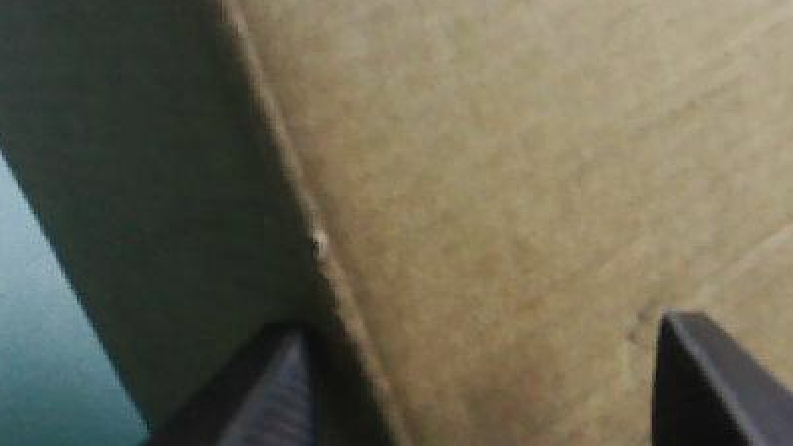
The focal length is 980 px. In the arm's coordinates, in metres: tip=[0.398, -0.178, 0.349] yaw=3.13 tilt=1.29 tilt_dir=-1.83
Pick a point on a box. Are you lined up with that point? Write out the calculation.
Box: pixel (546, 102)
Going straight down, the gripper lands at: (483, 394)
Error right in the picture ≈ -0.007 m, after correcting for the viewing angle (in raw pixels, the point is right of the landing spot)
Error up in the picture ≈ 0.029 m
Picture right, in the arm's axes = (cos(yaw), sin(yaw)) = (cos(3.13), sin(3.13)) = (-1.000, 0.012)
Picture up, in the arm's axes = (-sin(yaw), cos(yaw)) = (-0.012, -1.000)
Move = error right · picture right + error up · picture up = -0.007 · (-1.000, 0.012) + 0.029 · (-0.012, -1.000) = (0.007, -0.029) m
Goal = tip + move = (0.398, -0.178) + (0.007, -0.029) = (0.405, -0.207) m
Distance to move = √(0.007² + (-0.029)²) = 0.030 m
Lined up (within 0.02 m)? 0.030 ≥ 0.02, so no
